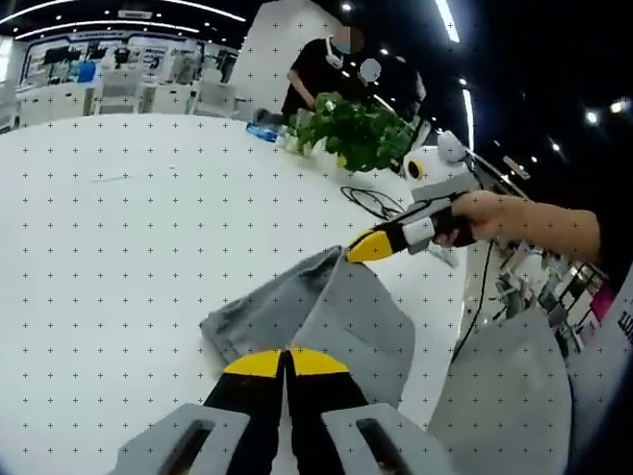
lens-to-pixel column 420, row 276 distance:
47.4 cm
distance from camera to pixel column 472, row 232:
24.4 cm
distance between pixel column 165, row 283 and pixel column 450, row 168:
34.3 cm
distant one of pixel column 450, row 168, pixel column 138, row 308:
pixel column 450, row 168
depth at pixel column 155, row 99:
173.6 cm
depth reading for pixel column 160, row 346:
15.3 cm
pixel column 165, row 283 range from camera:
20.5 cm
